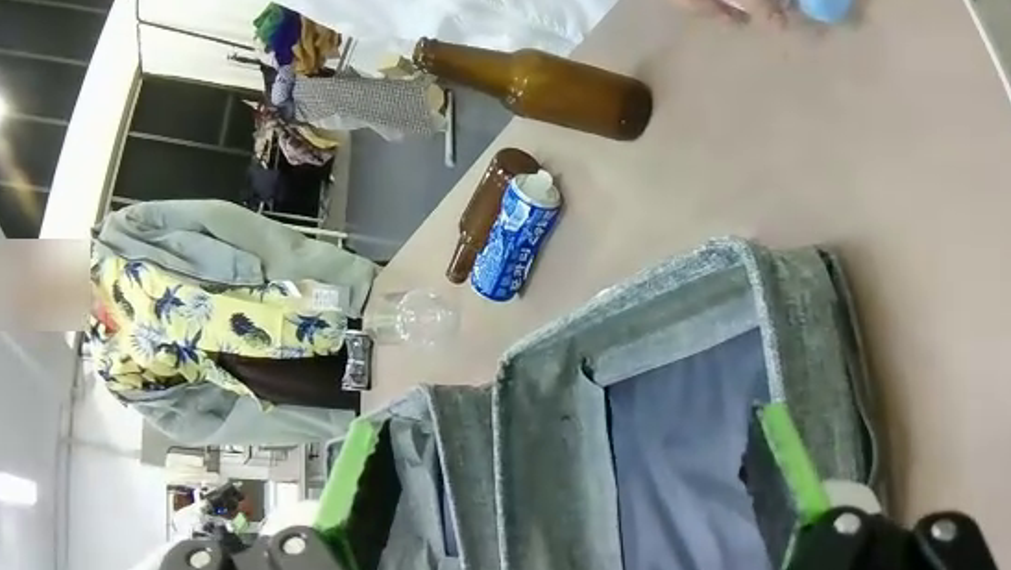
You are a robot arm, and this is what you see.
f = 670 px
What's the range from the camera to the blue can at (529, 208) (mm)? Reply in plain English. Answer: Looking through the camera, the blue can at (529, 208) is about 617 mm away.
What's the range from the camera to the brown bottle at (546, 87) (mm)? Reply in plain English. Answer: Looking through the camera, the brown bottle at (546, 87) is about 491 mm away.
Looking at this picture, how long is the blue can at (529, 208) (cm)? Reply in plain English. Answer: The real-world length of the blue can at (529, 208) comes to approximately 13.8 cm.
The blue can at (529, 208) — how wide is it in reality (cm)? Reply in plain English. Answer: The real-world width of the blue can at (529, 208) is close to 4.9 cm.
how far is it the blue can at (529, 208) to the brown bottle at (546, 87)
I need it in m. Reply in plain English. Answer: A straight line from the blue can at (529, 208) to the brown bottle at (546, 87) would be 0.153 m long.
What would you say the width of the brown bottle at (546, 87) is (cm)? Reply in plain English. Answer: The real-world width of the brown bottle at (546, 87) is close to 5.1 cm.
